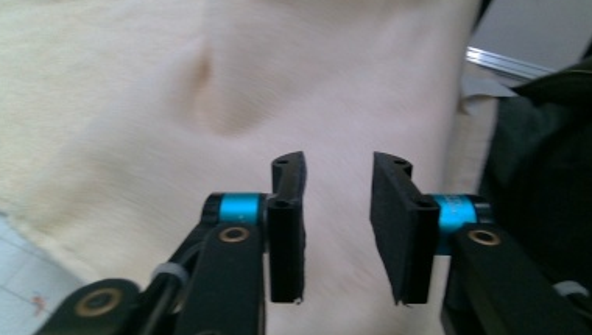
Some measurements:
the spot at pixel 193,179 distance to camera (millimetres): 215
Euclidean the cloth at 133,95–the spot at pixel 203,144 (millimetres): 75
depth at the cloth at 133,95 (millimetres): 255
more distant of the spot at pixel 203,144 / the spot at pixel 324,47: spot at pixel 324,47
farther from camera (the spot at pixel 183,70 vs the spot at pixel 50,242): spot at pixel 183,70
